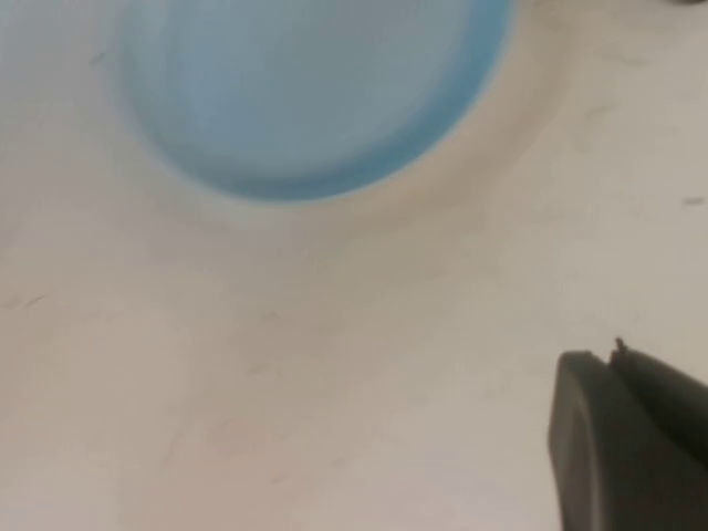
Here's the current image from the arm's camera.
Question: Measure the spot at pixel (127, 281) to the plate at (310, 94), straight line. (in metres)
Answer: Taking depth into account, the spot at pixel (127, 281) and the plate at (310, 94) are 0.130 metres apart.

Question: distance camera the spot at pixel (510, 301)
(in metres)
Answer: The spot at pixel (510, 301) is at a depth of 0.300 metres.

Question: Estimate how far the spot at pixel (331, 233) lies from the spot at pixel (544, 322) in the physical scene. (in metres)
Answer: As the crow flies, the spot at pixel (544, 322) to the spot at pixel (331, 233) is 0.106 metres.

